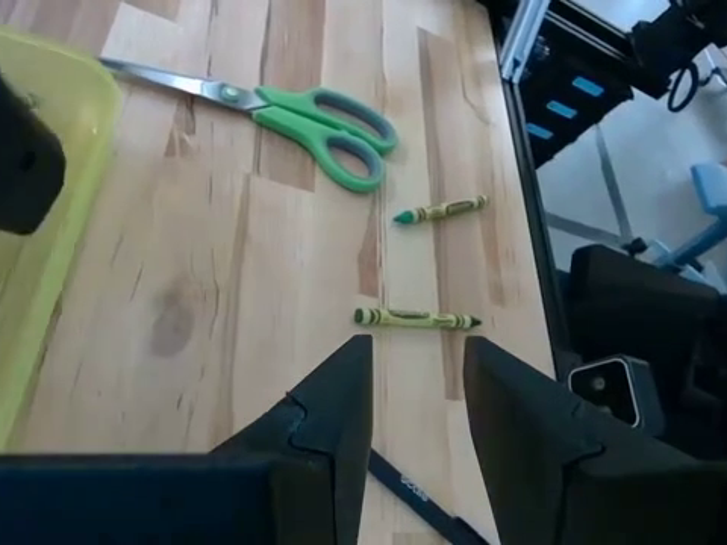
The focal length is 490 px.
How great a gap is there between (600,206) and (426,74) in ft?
6.857

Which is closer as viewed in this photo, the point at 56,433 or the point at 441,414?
the point at 56,433

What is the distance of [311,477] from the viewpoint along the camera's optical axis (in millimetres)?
50

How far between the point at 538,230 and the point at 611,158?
2.426 metres

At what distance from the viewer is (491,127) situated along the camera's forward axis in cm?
43.2

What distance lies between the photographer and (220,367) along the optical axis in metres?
0.238

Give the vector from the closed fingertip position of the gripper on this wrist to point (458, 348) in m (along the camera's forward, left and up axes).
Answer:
(0.201, -0.046, -0.028)

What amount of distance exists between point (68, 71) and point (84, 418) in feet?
0.578

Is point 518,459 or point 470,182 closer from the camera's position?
point 518,459

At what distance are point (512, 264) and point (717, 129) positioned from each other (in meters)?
3.970

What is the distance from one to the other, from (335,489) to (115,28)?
32.6cm

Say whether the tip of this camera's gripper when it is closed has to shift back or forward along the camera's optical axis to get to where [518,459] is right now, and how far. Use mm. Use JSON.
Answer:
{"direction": "back", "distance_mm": 35}

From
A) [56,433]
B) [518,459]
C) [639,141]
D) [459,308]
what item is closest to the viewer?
[518,459]

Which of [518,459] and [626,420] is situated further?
[626,420]

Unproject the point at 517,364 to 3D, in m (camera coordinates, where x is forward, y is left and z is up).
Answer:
(0.088, -0.028, -0.017)

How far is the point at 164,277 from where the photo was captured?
245 mm

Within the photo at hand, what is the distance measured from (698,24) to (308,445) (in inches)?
27.02

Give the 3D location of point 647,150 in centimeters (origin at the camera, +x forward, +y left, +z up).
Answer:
(271.3, -161.1, 69.1)

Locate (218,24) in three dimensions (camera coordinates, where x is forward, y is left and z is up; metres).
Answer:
(0.336, 0.098, 0.168)

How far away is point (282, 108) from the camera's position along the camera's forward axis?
0.320 m

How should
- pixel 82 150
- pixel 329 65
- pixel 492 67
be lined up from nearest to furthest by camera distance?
pixel 82 150 → pixel 329 65 → pixel 492 67

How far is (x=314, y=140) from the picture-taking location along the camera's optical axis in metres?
0.318

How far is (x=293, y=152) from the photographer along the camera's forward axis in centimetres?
31.7

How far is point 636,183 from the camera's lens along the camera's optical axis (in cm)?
248.3

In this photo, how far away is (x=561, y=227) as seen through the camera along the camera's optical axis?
2.014 metres

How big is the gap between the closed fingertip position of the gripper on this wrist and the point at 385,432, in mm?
167

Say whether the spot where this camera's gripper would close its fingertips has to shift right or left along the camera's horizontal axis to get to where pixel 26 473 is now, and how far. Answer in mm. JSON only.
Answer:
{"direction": "left", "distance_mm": 38}
